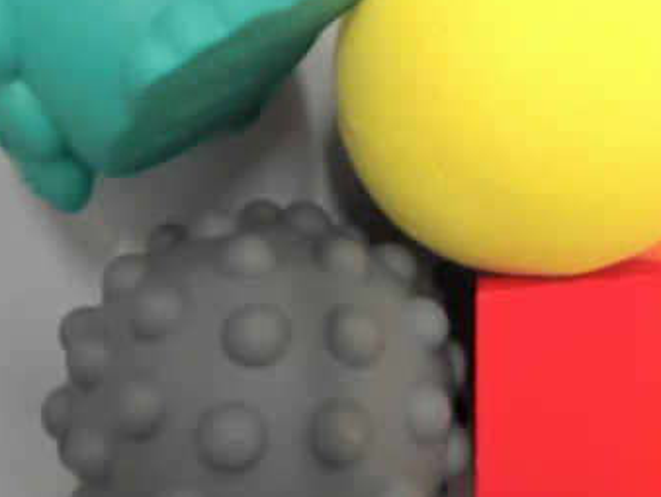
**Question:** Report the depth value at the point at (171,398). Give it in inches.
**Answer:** About 5.2 in

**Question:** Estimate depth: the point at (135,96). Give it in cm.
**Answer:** About 12.5 cm

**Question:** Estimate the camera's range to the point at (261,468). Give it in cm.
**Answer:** About 13.0 cm

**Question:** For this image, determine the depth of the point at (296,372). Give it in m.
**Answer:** About 0.133 m

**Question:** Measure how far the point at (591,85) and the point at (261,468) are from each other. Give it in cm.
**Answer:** About 6.5 cm

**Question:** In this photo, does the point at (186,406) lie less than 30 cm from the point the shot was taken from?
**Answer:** Yes

